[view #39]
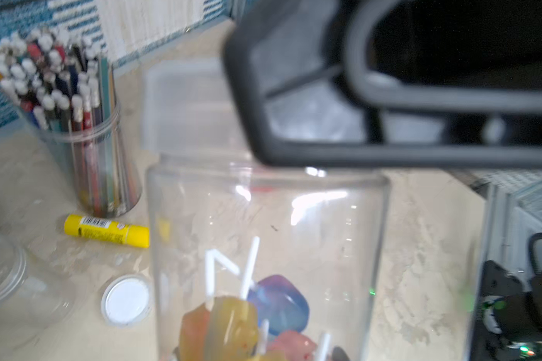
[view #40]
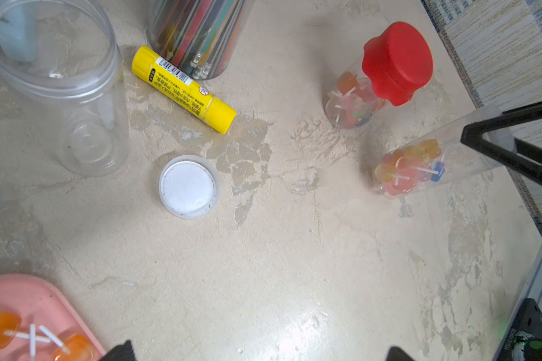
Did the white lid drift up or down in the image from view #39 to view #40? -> up
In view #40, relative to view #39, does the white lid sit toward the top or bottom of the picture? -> top
